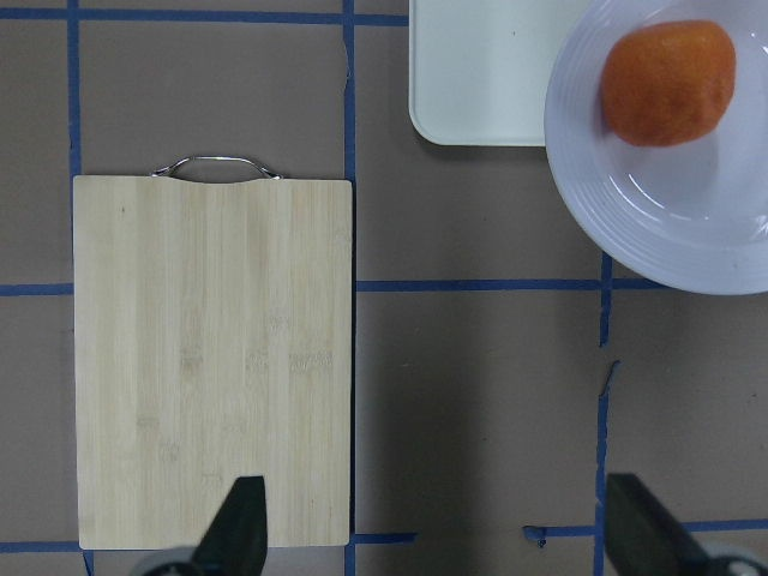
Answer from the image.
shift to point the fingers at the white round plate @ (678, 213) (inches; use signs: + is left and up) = [-8, +3]
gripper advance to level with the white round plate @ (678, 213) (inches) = 10
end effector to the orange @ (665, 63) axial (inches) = 7
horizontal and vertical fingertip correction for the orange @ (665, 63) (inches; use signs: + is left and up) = [-6, +7]
